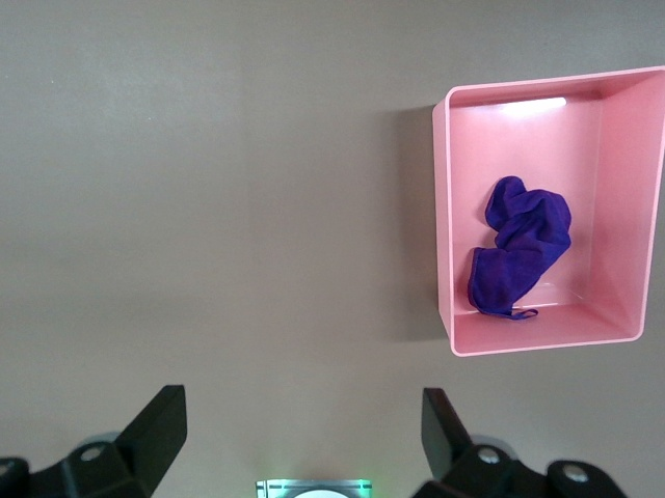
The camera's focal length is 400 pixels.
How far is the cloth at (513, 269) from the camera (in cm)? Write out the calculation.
Actual size ≈ 18.3 cm
Edges: (498, 316), (540, 189)
Size in pixels = √((540 − 498)² + (316 − 189)²) = 134 px
Depth = focal length × actual size / size in pixels = 400 × 18.3 / 134 = 54.6 cm
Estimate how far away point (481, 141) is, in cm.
53.6
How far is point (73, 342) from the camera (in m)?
0.614
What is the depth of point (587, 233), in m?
0.571
